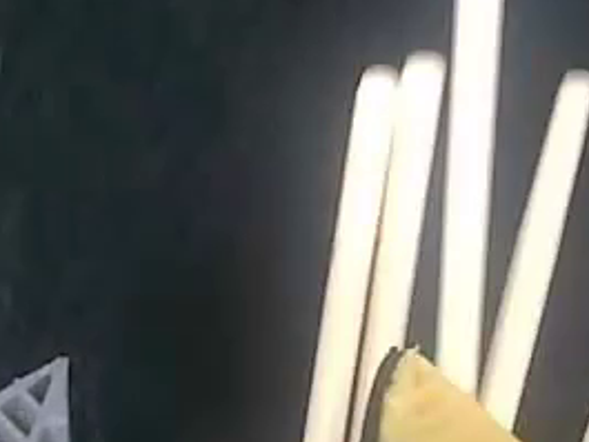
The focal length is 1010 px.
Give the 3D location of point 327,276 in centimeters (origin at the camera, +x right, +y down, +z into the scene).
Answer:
(0.5, 0.8, 14.1)

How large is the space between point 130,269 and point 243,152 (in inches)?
0.88

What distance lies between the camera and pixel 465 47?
0.14m

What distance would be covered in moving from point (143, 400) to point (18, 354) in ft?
0.06

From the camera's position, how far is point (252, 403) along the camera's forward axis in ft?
0.47

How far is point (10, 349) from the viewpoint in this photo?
0.14m

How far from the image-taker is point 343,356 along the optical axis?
14.2 cm

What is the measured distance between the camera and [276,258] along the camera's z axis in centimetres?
14.0

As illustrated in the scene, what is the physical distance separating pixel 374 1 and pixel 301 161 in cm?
2.3

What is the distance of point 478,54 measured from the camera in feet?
0.46

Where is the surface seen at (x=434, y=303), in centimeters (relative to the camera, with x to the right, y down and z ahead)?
(1.9, 1.2, 14.5)

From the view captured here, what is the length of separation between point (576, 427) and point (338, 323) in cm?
3.8

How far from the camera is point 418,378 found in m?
0.12

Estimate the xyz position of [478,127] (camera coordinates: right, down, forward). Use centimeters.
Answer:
(2.5, -1.3, 14.1)

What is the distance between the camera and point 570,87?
14.2 centimetres

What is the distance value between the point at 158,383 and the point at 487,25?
6.6 centimetres

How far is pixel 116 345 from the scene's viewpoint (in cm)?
13.9

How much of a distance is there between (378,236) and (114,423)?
4.6 cm
